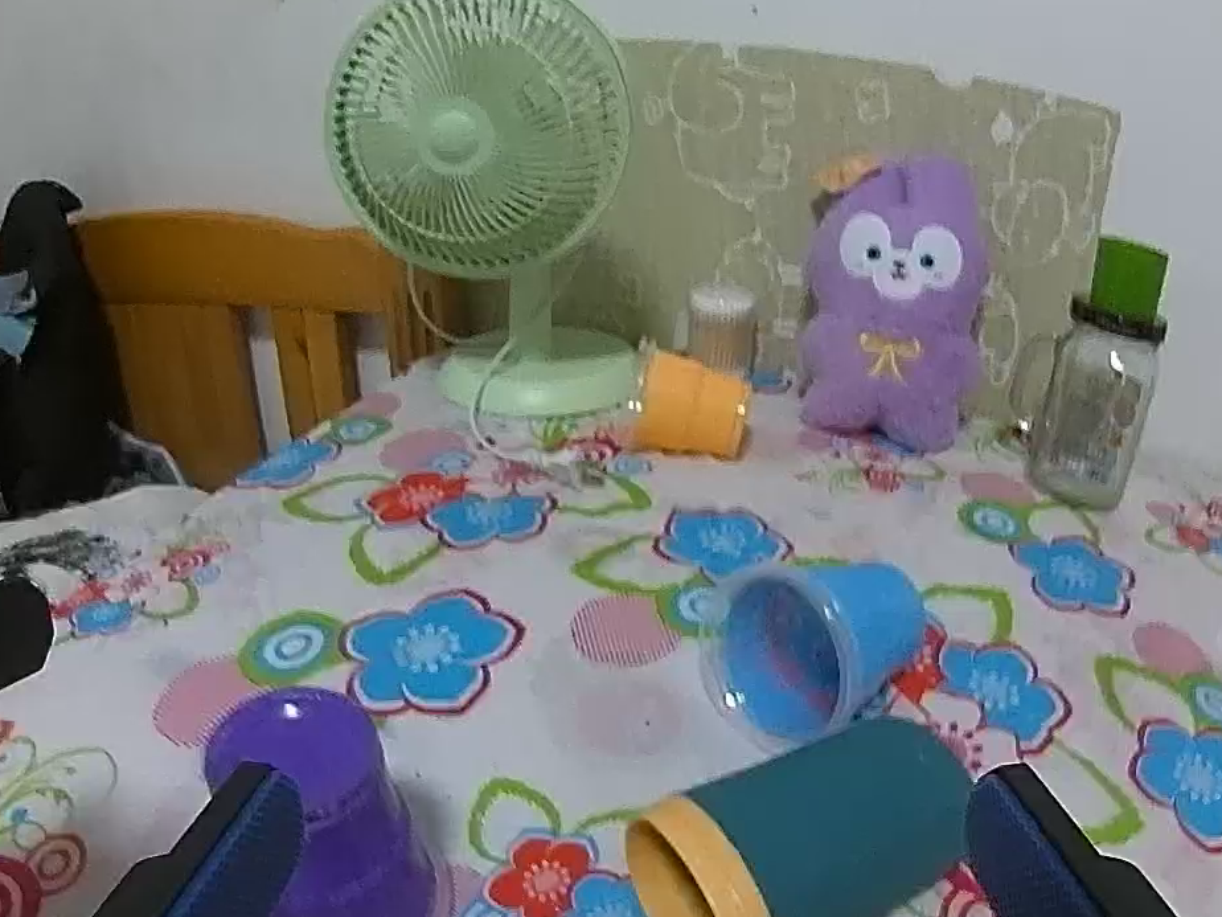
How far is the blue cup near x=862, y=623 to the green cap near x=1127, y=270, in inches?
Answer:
It comes to 13.3 inches.
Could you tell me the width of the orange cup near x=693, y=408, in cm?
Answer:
Just about 7.1 centimeters.
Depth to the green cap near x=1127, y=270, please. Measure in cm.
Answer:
Close to 43.7 centimeters.
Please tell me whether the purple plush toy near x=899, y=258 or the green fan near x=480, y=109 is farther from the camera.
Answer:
I think the purple plush toy.
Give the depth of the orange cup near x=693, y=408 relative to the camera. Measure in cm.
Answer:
Roughly 52.0 centimeters.
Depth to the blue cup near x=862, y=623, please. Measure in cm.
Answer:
I'd say 30.5 centimeters.
